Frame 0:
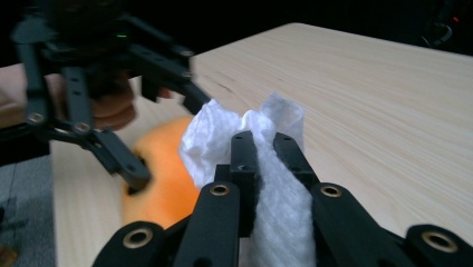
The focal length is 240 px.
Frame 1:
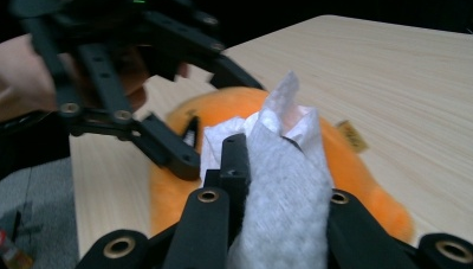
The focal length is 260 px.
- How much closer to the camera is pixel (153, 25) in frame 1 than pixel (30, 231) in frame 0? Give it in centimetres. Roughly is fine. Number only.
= 88
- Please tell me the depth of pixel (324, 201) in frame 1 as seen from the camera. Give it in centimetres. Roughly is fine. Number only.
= 7
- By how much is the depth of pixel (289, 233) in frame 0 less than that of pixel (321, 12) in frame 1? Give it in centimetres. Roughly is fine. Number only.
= 111
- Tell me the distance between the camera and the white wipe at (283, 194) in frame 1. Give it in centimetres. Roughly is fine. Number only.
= 7
